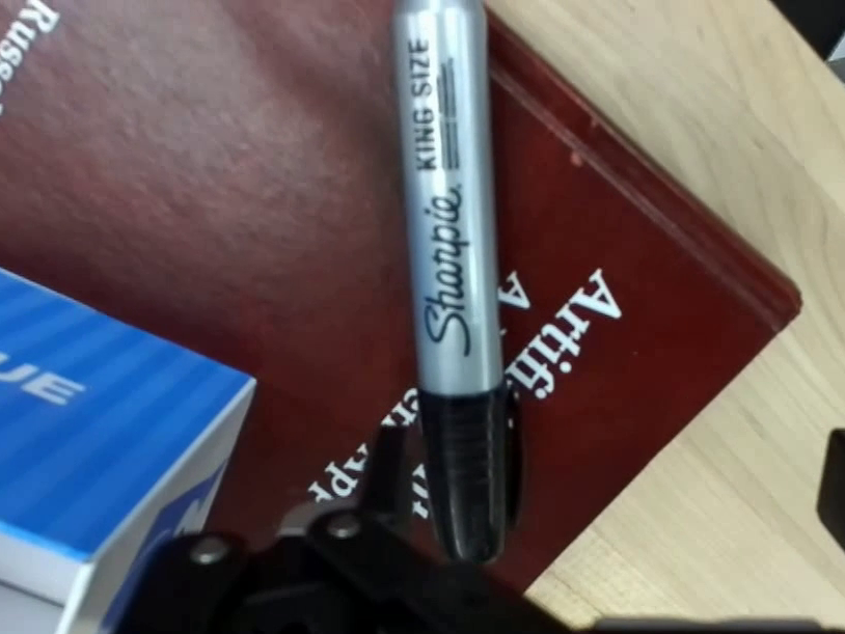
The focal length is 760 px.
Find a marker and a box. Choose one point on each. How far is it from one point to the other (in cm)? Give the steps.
Marker: at (479, 455), depth: about 18.8 cm
Box: at (22, 429), depth: about 13.8 cm
Difference in the image plane: about 8.3 cm
Depth difference = 18.8 - 13.8 = 5.0 cm
Distance = sqrt(difference in the image plane^2 + depth difference^2) = sqrt(8.3^2 + 5.0^2) = 9.7 cm
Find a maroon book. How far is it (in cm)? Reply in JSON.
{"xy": [142, 146], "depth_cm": 18.6}
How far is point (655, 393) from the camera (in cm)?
20.5
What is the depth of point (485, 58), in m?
0.166
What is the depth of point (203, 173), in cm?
18.8
